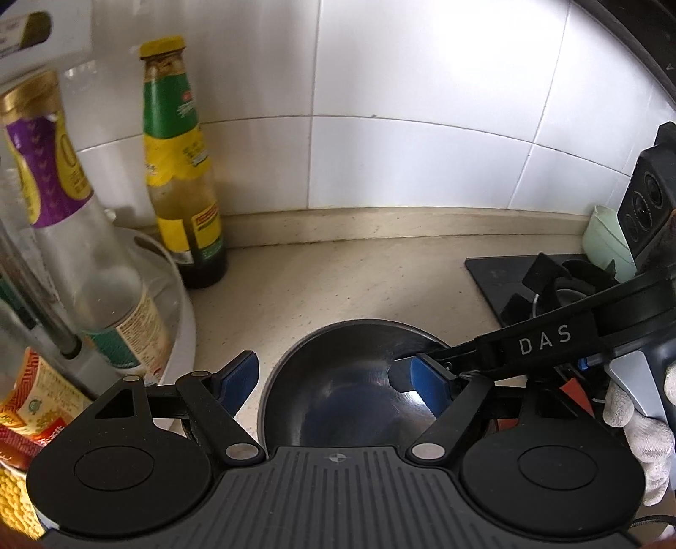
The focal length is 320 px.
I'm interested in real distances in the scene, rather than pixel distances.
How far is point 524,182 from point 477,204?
0.311 ft

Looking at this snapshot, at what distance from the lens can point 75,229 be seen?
12.3cm

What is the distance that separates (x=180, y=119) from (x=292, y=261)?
8.68 inches

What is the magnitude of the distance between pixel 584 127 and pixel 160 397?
0.59 metres

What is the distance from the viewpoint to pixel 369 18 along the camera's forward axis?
0.23 meters

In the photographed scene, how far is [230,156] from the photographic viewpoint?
0.33 metres

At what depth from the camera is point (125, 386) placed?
8.2cm

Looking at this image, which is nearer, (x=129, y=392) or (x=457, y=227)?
(x=129, y=392)

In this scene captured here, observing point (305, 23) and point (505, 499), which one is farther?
point (305, 23)

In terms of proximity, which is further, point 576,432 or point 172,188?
point 172,188

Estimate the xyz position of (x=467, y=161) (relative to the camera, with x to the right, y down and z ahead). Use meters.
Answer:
(0.177, -0.167, 0.383)

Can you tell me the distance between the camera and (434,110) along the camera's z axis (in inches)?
12.78

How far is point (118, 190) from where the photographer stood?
0.31 m

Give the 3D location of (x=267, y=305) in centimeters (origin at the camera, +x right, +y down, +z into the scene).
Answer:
(-7.7, 2.4, 34.0)

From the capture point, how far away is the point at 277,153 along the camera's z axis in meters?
0.34

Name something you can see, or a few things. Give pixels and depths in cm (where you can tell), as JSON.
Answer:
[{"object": "green-and-yellow bottle", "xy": [182, 169], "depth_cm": 24.4}, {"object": "black stove", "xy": [498, 276], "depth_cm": 39.5}, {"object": "shiny steel bowl", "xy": [338, 393]}, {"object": "pale green jug", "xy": [600, 237], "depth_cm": 40.4}]

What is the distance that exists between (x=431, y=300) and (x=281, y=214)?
214 millimetres

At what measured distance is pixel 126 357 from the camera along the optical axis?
0.613ft
